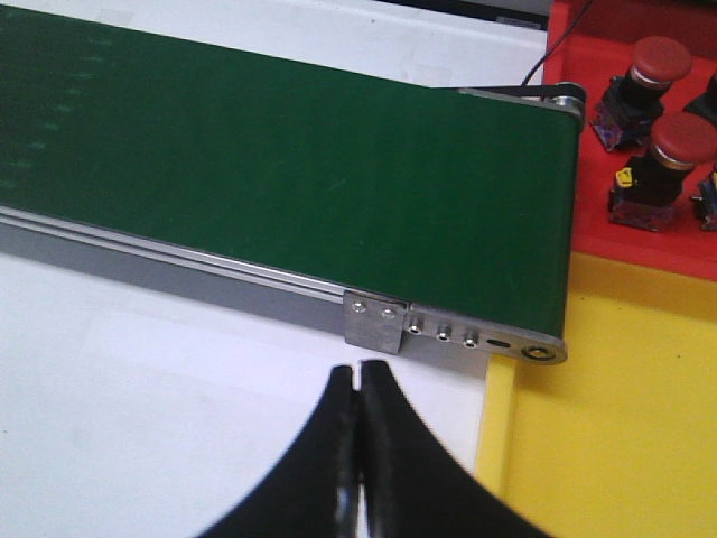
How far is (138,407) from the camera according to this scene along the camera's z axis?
321 mm

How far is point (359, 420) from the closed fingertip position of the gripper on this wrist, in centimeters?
2.7

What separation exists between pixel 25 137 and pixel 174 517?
23.2 centimetres

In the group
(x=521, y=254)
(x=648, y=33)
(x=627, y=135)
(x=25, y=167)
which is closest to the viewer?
(x=521, y=254)

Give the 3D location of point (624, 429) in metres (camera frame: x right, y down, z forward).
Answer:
(0.152, 0.098, 0.314)

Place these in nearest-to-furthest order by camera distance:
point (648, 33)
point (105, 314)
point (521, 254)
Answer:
point (521, 254) → point (105, 314) → point (648, 33)

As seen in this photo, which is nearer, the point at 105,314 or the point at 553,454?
the point at 553,454

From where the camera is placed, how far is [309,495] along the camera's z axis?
2.71 inches

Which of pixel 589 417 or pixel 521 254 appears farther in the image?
pixel 589 417

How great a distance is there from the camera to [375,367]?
112 mm

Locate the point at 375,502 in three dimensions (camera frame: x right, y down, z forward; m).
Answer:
(0.003, 0.036, 0.080)

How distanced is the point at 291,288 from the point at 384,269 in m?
0.051

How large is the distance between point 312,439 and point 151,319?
292 millimetres

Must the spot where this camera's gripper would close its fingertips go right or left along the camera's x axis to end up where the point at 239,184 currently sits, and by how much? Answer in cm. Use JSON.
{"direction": "left", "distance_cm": 6.8}

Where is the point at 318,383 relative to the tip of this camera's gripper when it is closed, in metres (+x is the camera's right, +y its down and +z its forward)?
(-0.024, 0.044, 0.213)

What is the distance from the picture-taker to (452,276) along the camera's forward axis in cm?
28.6

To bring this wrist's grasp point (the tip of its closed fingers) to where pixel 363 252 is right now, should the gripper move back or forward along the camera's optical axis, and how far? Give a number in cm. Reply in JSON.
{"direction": "forward", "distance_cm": 17.5}

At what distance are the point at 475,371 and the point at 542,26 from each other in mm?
325

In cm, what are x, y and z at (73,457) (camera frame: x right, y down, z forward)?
(-15.5, 11.1, 30.8)

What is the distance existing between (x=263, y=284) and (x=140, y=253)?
0.071 m

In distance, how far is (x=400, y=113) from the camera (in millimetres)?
339

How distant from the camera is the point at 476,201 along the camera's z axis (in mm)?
309

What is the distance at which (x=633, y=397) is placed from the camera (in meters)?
0.323

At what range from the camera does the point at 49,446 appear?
31.1cm

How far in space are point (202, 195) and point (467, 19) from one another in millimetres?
309

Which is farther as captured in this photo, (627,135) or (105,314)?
(627,135)

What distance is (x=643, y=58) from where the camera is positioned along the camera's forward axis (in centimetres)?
35.7
